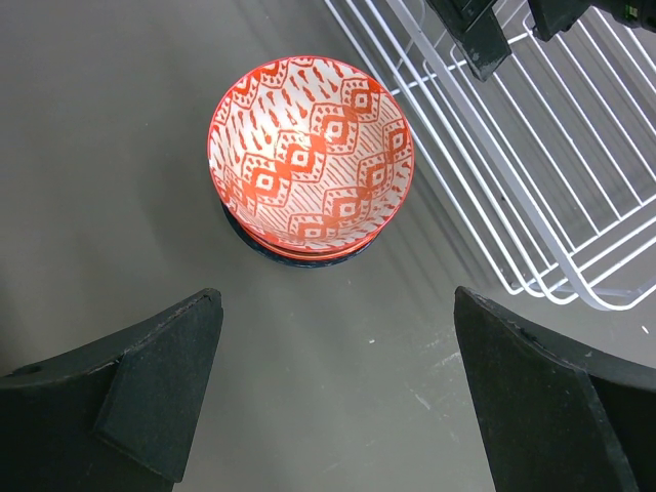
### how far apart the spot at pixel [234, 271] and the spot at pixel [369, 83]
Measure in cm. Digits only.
17

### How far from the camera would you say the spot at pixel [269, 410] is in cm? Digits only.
29

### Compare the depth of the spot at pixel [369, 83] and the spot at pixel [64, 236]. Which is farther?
spot at pixel [64, 236]

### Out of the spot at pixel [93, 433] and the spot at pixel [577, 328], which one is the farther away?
spot at pixel [577, 328]

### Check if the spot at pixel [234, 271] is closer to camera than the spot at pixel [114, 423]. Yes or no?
No.

